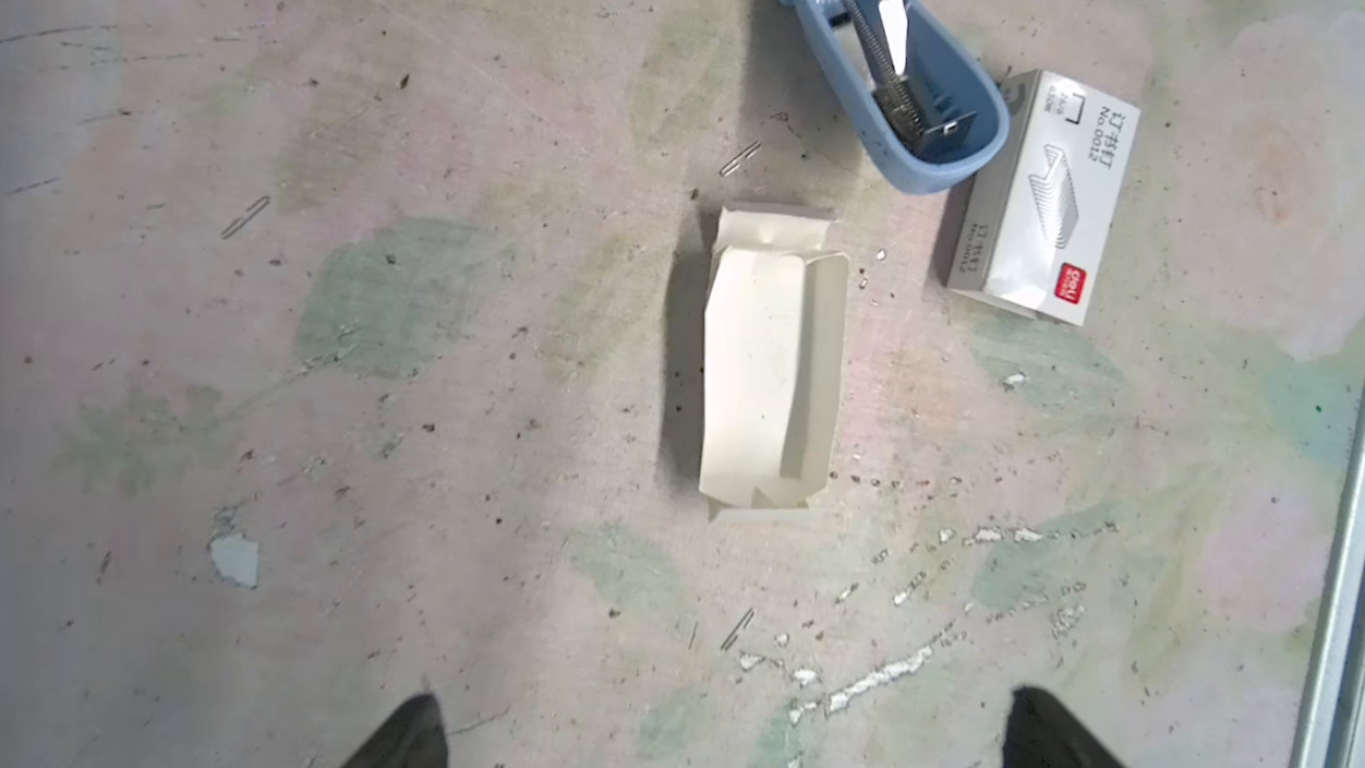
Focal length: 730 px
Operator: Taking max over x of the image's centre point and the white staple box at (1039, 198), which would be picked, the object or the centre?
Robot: The object
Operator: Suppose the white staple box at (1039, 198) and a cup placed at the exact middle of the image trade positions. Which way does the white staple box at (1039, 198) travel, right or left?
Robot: Left
